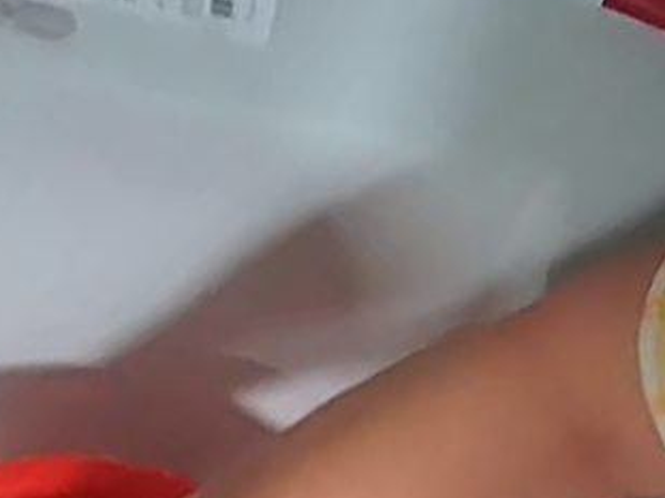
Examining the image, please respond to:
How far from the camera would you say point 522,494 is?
37.4 centimetres

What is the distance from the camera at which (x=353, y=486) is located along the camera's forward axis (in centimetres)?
39.6

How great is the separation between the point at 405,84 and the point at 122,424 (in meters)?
0.265

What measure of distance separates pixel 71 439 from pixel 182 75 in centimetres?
24.3

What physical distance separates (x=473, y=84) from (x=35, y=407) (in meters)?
0.301

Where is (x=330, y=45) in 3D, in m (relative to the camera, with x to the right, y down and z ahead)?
(-0.001, -0.078, 0.472)

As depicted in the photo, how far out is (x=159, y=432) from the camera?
2.100ft

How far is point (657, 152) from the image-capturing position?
1.493ft

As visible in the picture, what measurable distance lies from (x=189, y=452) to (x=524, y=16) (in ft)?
0.975

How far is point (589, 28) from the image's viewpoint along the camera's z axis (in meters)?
0.460

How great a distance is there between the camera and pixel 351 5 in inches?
18.49

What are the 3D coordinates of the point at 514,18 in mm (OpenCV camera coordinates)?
(69, -88, 465)

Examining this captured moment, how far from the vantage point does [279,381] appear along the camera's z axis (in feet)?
1.879

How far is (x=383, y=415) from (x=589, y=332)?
0.242ft

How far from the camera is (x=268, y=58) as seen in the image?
0.471m

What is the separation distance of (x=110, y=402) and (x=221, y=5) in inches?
10.00

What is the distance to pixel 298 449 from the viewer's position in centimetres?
41.0

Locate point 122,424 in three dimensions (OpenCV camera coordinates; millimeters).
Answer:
(-107, 90, 640)
